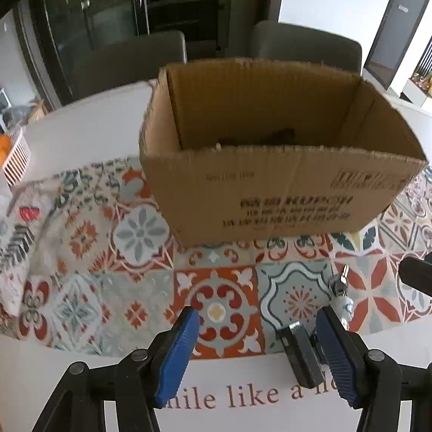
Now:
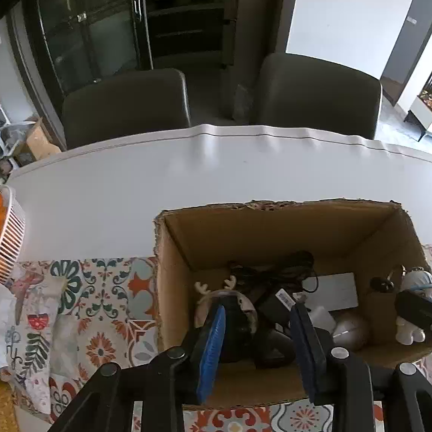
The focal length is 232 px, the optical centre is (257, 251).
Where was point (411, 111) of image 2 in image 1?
[403, 93]
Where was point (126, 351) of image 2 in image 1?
[108, 231]
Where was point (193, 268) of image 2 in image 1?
[185, 148]
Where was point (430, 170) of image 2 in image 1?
[412, 115]
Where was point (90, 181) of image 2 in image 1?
[96, 115]
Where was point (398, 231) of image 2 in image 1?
[365, 97]
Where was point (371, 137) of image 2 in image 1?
hidden
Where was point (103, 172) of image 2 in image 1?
[109, 108]
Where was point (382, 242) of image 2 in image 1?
[355, 114]
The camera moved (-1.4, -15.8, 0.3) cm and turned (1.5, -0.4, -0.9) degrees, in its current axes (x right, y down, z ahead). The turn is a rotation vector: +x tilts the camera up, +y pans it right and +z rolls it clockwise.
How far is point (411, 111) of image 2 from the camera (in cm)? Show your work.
Same point in image 1: (403, 93)
Lens distortion: too large to triangulate
Estimated depth ≈ 182.4 cm
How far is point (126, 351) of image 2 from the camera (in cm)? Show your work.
Same point in image 1: (108, 231)
Lens distortion: too large to triangulate
Estimated depth ≈ 25.9 cm
